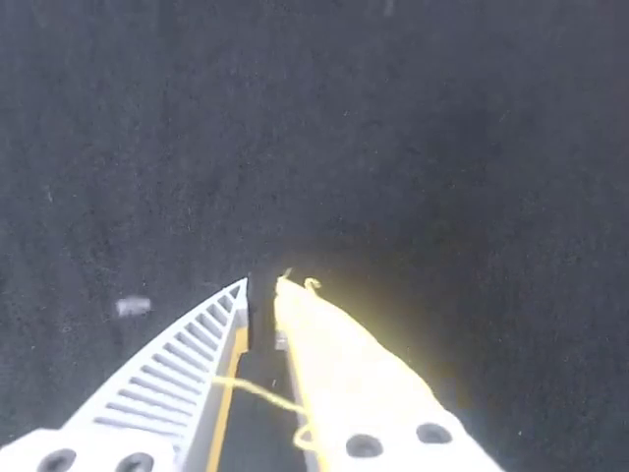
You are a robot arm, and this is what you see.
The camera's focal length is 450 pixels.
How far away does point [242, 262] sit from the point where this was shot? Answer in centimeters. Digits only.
19.3

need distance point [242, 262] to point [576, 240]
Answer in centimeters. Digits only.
16.3

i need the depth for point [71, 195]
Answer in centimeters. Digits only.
18.8

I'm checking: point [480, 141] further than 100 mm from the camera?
Yes

